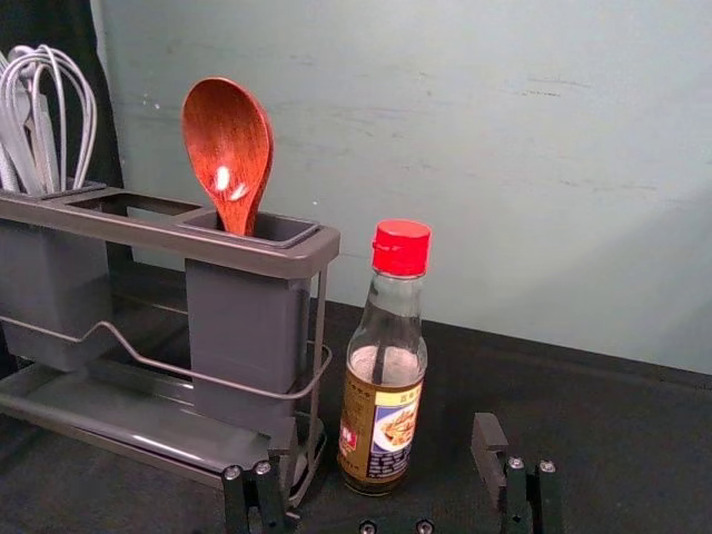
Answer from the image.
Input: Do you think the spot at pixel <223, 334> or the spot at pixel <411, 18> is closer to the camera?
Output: the spot at pixel <223, 334>
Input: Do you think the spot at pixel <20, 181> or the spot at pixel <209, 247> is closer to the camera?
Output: the spot at pixel <209, 247>
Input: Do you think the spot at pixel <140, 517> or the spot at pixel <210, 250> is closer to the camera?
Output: the spot at pixel <210, 250>
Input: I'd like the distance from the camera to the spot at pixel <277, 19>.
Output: 72.5 centimetres
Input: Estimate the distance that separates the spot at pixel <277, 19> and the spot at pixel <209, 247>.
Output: 65.5 centimetres
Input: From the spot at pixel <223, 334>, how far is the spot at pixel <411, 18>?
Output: 62.9 centimetres
